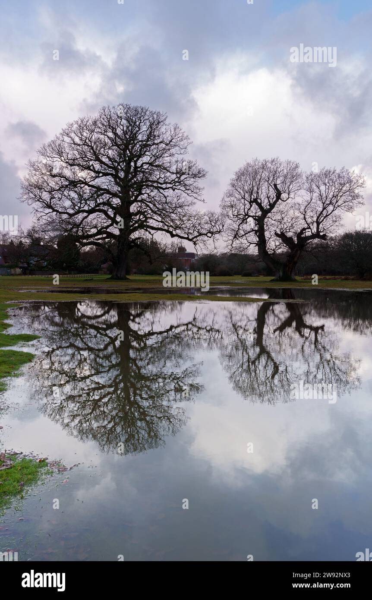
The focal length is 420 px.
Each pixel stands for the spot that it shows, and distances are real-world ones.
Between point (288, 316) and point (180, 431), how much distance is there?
13018 mm

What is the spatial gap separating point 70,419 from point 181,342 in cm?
612

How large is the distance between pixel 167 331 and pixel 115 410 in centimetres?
754

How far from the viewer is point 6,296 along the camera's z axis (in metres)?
26.5

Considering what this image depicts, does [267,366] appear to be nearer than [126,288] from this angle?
Yes

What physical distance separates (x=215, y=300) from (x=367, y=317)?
1018cm

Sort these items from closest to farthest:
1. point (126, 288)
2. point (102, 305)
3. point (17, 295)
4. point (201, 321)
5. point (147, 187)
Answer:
point (201, 321), point (102, 305), point (17, 295), point (126, 288), point (147, 187)

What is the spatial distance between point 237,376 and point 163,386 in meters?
1.59

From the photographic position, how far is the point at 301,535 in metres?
3.54

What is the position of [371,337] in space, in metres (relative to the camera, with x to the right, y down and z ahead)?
(5.58, 1.12, 12.70)

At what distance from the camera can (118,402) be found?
6625 millimetres

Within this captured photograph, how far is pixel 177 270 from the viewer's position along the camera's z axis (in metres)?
75.1

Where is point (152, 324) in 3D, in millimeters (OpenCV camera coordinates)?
(-1198, 885, 15359)

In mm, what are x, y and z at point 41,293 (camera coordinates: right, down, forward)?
(-10209, -473, 29938)

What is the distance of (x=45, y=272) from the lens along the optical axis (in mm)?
72938

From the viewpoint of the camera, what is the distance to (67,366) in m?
8.93

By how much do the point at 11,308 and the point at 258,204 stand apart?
3410 cm

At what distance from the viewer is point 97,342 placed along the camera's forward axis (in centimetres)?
1170

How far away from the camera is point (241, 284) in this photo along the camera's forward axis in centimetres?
4962

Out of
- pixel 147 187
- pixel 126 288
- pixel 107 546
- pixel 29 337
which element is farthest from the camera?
pixel 147 187

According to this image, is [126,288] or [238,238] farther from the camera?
[238,238]

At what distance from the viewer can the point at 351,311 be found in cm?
2002
